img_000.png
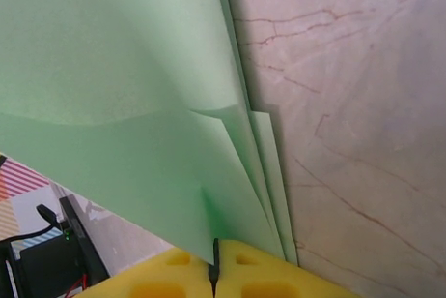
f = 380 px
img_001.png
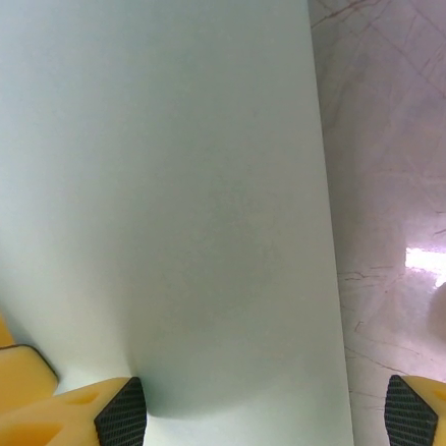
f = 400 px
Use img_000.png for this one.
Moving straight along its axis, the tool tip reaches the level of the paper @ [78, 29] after 0.01 m.
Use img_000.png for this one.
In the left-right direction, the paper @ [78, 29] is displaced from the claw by 0.03 m to the left.
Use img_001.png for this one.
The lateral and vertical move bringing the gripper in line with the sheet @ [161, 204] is 0.02 m to the left and 0.04 m up.
